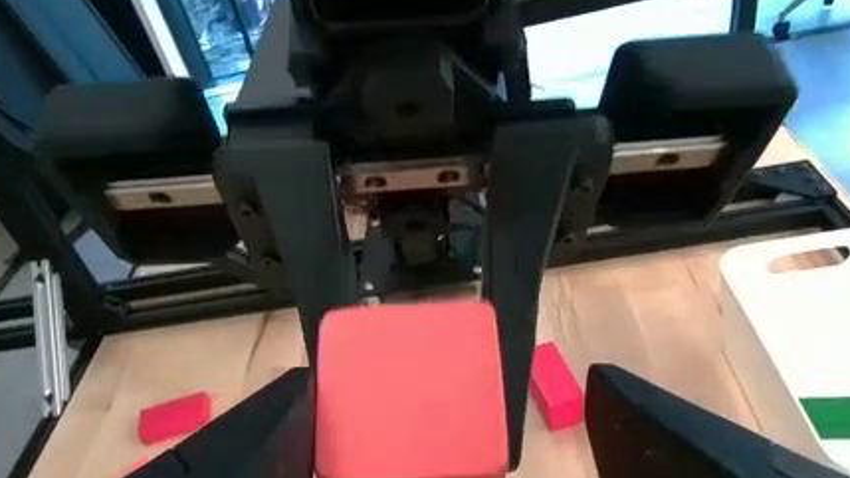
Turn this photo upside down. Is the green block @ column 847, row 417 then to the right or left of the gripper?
left

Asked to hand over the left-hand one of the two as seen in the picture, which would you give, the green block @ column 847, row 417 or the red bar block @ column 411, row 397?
the red bar block

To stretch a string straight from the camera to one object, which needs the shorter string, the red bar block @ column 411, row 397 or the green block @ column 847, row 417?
the red bar block

